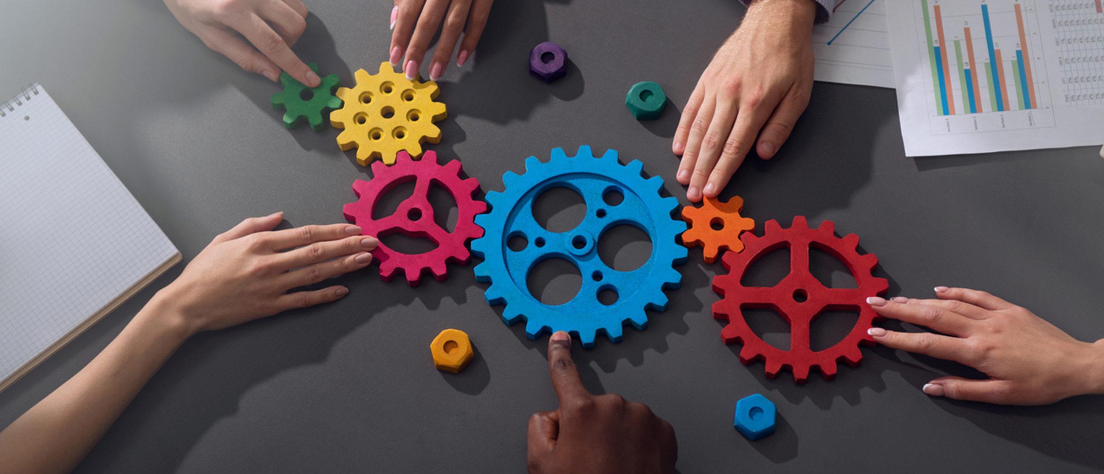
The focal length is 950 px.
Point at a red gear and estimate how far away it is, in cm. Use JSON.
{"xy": [795, 293], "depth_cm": 74.4}
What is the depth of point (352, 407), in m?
0.70
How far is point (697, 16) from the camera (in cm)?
88.3
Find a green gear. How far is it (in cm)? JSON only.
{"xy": [309, 104], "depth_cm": 82.8}
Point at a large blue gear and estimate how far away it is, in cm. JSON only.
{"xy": [580, 245], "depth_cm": 75.8}
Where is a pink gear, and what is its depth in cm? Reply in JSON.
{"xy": [417, 215], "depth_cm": 78.3}
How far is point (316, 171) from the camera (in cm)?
80.6
